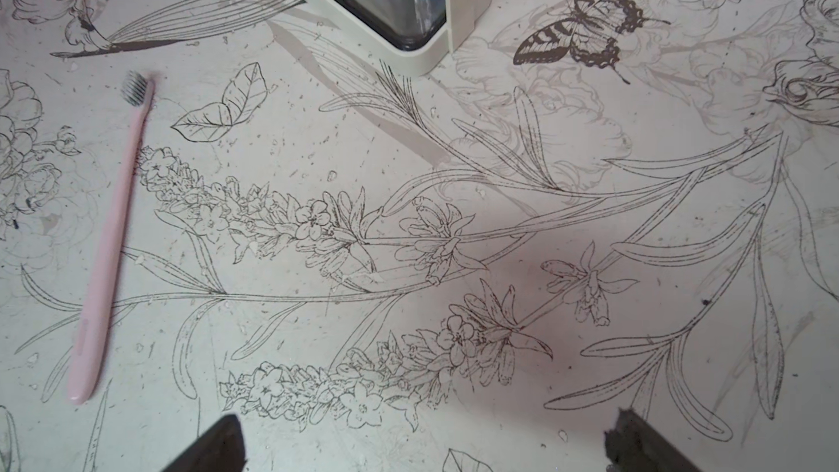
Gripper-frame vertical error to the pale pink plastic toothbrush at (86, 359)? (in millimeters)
Down by 66 mm
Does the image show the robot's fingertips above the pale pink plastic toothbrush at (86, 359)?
No
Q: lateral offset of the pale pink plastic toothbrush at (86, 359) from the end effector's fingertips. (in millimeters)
Left by 182 mm
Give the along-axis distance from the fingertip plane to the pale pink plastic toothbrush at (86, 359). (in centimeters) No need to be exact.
9 cm
